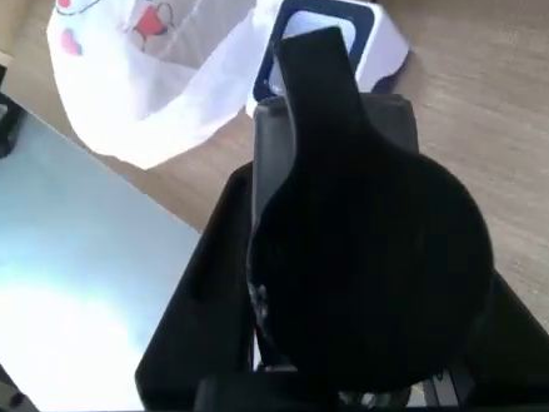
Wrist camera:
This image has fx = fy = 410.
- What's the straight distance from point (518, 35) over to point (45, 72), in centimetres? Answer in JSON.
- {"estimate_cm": 61.3}
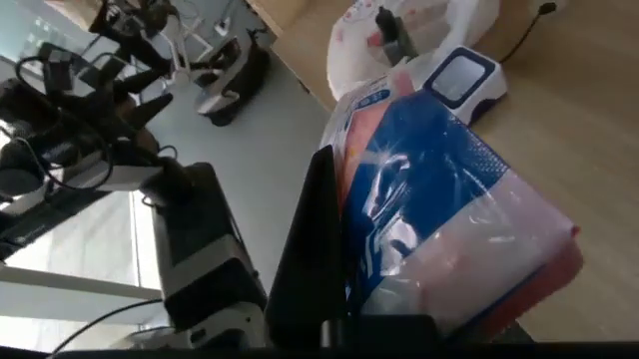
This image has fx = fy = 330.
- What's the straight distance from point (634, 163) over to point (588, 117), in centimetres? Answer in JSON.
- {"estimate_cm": 8.2}
